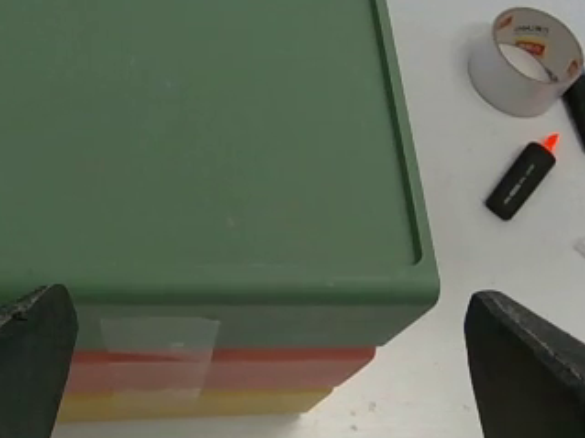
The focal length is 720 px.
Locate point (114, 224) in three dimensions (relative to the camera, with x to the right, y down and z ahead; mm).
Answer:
(-64, 2, 258)

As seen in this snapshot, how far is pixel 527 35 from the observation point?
63.9cm

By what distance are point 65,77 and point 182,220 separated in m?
0.077

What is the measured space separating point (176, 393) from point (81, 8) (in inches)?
7.76

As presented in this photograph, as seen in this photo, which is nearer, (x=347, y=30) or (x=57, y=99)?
(x=57, y=99)

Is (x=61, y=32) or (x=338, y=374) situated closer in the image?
(x=61, y=32)

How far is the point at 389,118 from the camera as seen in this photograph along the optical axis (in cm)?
30.7

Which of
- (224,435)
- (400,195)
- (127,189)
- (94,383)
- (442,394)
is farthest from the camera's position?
(442,394)

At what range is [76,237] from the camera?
9.94 inches

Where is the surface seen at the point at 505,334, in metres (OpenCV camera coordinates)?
(0.036, 0.020, 0.122)

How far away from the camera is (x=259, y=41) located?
31.1cm

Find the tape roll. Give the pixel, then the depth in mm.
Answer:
(505,92), 598 mm

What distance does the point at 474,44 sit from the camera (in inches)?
25.34

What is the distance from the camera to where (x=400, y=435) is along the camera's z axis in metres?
0.470

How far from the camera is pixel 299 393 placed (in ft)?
1.316

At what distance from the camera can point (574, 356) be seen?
10.3 centimetres

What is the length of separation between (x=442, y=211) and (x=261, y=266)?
32.2cm

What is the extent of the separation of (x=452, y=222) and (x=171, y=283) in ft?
1.132
